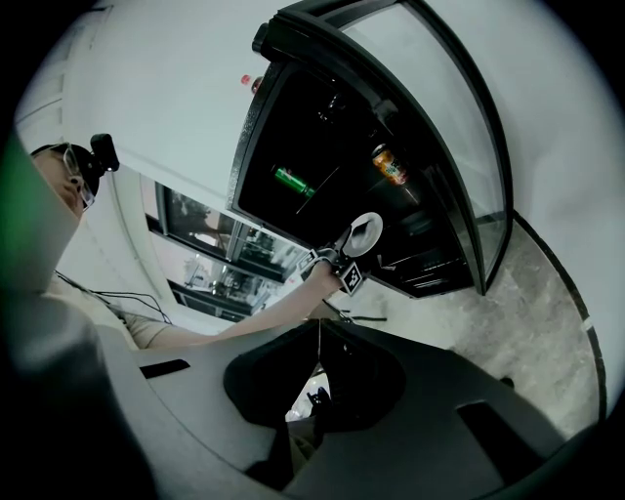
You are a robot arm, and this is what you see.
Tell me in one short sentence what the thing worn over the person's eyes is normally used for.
Glasses are normally used to help someone see more clearly.
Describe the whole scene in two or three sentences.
A wide, fisheye view shows a black cabinet with its glass door open and a few colourful drink containers inside. A person wearing glasses and a head-mounted device reaches toward it, with a handheld device bearing a black-and-white square marker at their hand. The walls are pale, there are windows in the background, and the floor has a grey marbled look.
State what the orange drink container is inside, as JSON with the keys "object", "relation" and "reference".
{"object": "orange drink container", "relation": "in", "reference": "black cabinet with an open glass door"}
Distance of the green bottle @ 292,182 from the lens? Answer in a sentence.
The camera's distance to the green bottle @ 292,182 comes out to 39.2 centimetres.
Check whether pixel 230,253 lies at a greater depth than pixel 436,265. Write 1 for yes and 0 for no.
1
